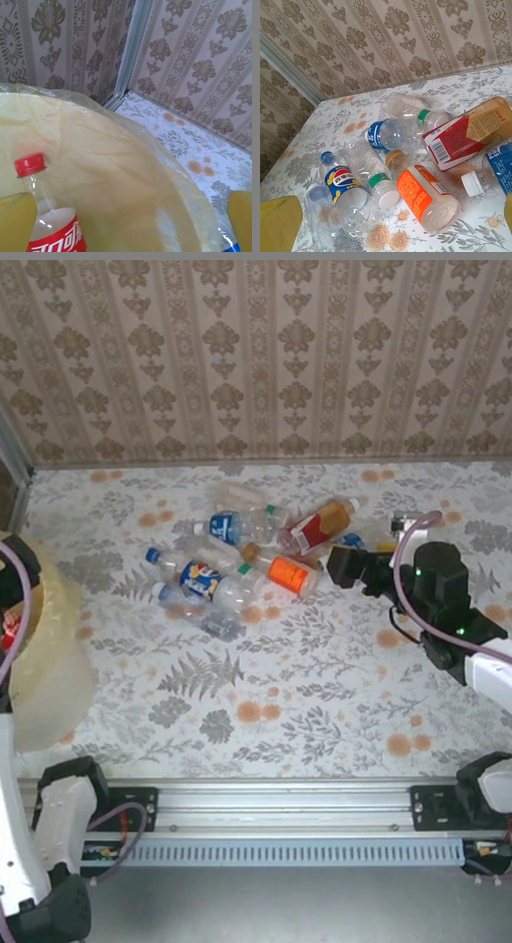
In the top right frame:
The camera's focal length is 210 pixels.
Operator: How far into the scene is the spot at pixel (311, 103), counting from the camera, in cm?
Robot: 88 cm
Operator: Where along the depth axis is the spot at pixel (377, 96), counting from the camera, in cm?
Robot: 64 cm
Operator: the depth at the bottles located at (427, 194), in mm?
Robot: 262 mm
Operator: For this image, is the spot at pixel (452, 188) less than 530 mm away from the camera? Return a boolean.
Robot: true
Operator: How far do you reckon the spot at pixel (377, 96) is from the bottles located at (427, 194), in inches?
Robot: 17 in
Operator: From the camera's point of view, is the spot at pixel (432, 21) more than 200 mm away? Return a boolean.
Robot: true
